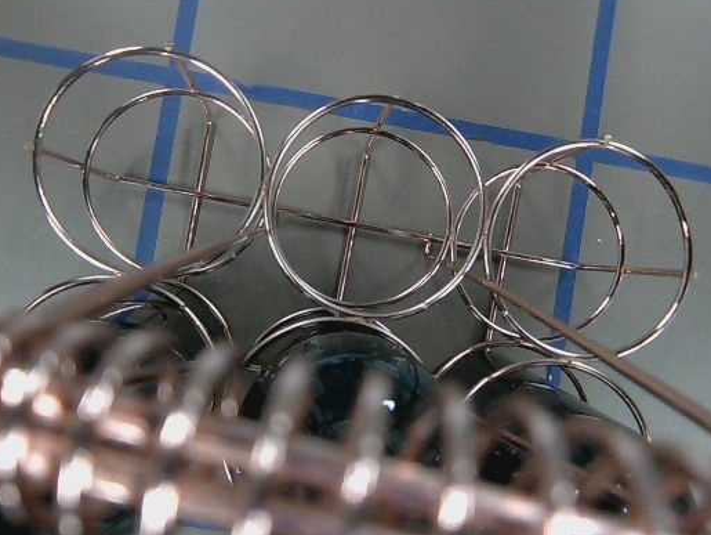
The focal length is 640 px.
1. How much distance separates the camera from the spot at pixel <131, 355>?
5.8 in
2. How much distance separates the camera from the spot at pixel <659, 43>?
14.6 in
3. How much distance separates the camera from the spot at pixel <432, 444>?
6.5 in
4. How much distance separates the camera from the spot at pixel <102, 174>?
13.5 in
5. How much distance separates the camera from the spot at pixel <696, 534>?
4.6 in
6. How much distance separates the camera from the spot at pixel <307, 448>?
4.8 in
